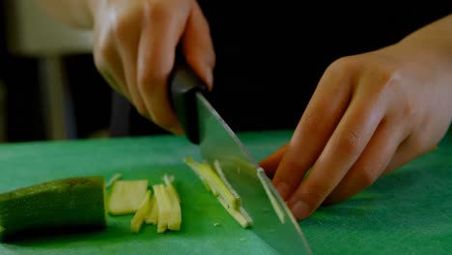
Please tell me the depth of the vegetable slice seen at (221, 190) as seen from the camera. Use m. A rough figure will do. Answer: The camera is 0.51 metres from the vegetable slice seen at (221, 190).
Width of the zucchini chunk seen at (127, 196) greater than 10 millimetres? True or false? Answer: True
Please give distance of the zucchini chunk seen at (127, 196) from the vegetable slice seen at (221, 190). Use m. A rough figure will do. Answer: Approximately 0.06 metres.
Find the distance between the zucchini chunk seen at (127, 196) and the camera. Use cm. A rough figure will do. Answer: 52 centimetres or so.
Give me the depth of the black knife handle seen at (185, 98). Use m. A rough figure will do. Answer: 0.53 metres or so.
